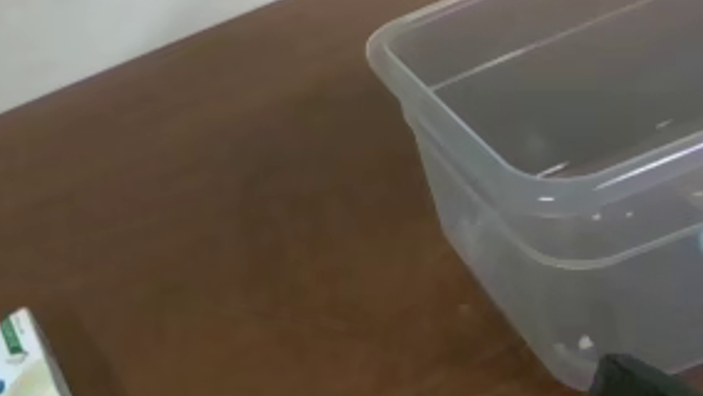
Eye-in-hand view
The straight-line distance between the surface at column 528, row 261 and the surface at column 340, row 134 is 22.2 centimeters.
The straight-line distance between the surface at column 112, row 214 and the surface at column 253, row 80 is 14.1 centimeters.
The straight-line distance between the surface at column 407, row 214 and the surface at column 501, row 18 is 10.3 centimeters.
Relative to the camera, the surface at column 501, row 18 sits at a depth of 33.2 centimeters.
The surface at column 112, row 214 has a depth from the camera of 44.5 centimeters.
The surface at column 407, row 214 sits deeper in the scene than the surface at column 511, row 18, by 5.5 centimeters.
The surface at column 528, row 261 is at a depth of 24.6 centimeters.
